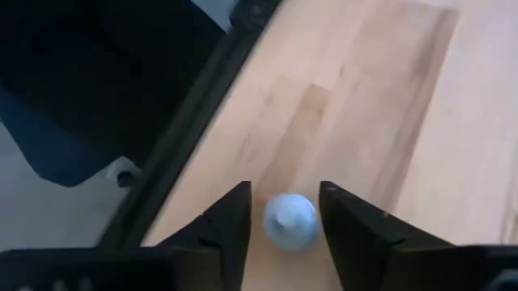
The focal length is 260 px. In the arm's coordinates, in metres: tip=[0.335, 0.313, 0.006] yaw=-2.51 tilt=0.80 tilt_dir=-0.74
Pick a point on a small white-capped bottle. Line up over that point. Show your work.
Small white-capped bottle: pixel (290, 218)
Going straight down, the gripper lands at: (289, 195)
Gap right in the picture ≈ 0.003 m
Gap up in the picture ≈ -0.015 m
Picture right, in the arm's axes = (cos(yaw), sin(yaw)) = (cos(-2.51), sin(-2.51)) = (-0.807, -0.590)
Picture up, in the arm's axes = (-sin(yaw), cos(yaw)) = (0.590, -0.807)
Move = gap right × picture right + gap up × picture up = 0.003 × (-0.807, -0.590) + (-0.015) × (0.590, -0.807) = (-0.011, 0.010) m
New position = tip + move = (0.335, 0.313) + (-0.011, 0.010) = (0.324, 0.323) m
Length of the move = √((-0.011)² + 0.010²) = 0.015 m
Lined up before the move (within 0.02 m)? 0.015 < 0.02, so yes
